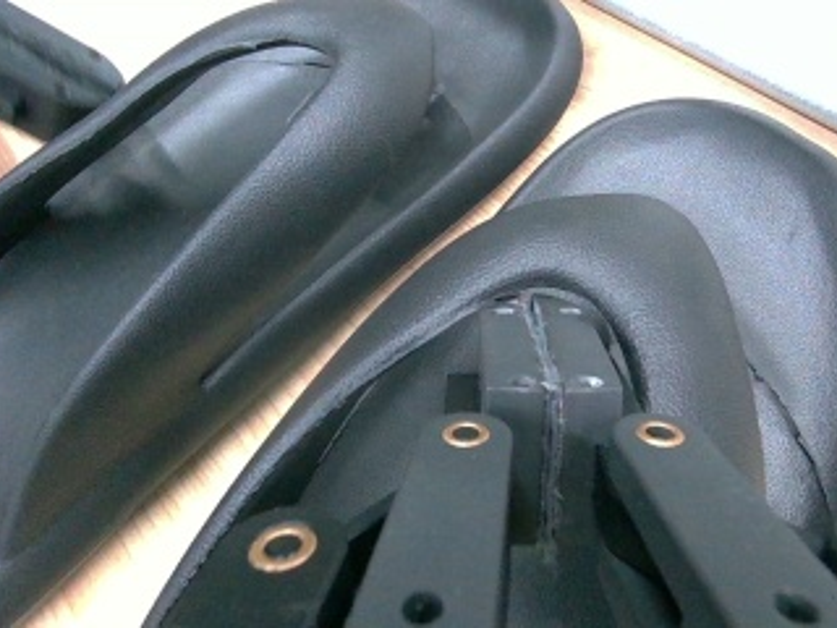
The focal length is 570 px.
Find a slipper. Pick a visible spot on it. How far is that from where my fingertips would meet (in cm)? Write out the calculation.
Where the fingertips would meet: pixel (527, 346), depth ~ 11.2 cm
Slipper: pixel (82, 310), depth ~ 15.8 cm
Forward = object depth - fingertip depth = 15.8 - 11.2 = 4.6 cm
Right of the fingertips ~ -12.1 cm
Down from the fingertips ~ -0.7 cm
Total distance = sqrt(forward**2 + right**2 + down**2) = sqrt(4.6**2 + (-12.1)**2 + (-0.7)**2) = 13.0 cm
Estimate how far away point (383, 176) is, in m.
0.149
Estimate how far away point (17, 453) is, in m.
0.144
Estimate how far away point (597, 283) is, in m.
0.102
